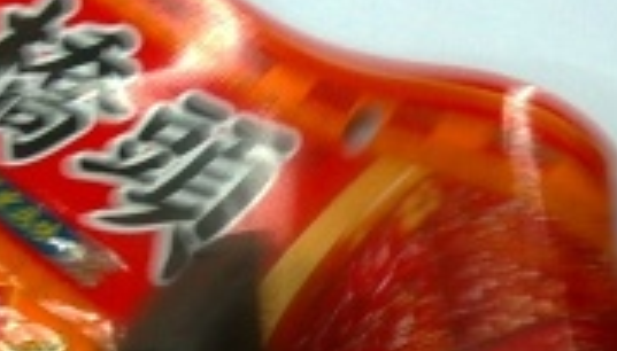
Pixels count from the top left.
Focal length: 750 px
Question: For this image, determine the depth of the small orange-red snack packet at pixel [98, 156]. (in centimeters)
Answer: Approximately 12.6 centimeters

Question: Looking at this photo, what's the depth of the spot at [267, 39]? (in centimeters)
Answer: Approximately 13.2 centimeters

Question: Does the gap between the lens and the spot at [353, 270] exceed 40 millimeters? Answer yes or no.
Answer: Yes

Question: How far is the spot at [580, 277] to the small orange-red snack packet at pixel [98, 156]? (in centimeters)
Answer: Approximately 7.8 centimeters

